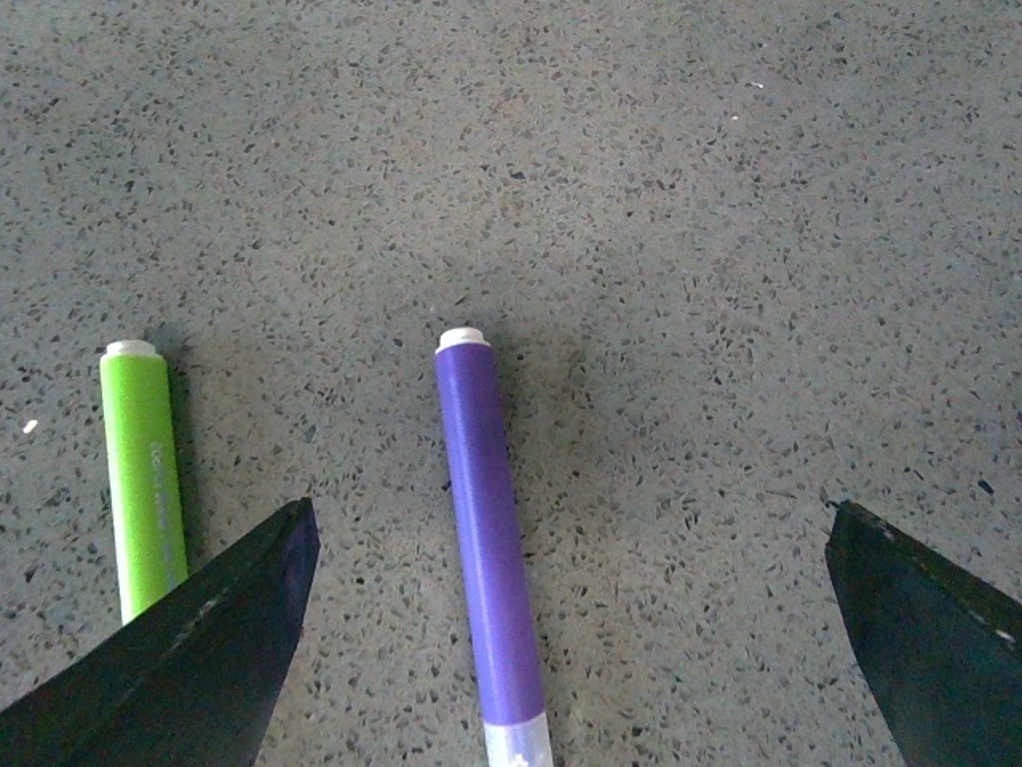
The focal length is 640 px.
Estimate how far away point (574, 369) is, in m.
0.178
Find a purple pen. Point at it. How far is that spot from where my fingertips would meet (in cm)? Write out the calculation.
Where the fingertips would meet: at (566, 527), depth ≈ 10.2 cm
Purple pen: at (467, 366), depth ≈ 16.3 cm
Ahead = object depth − fingertip depth = 16.3 − 10.2 = 6.1 cm
Right of the fingertips ≈ -2.0 cm
Down from the fingertips ≈ -2.8 cm
Straight-line distance = √(ahead² + right² + down²) = √(6.1² + (-2.0)² + (-2.8)²) = 7.0 cm
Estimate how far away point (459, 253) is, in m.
0.187
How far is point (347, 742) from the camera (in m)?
0.155
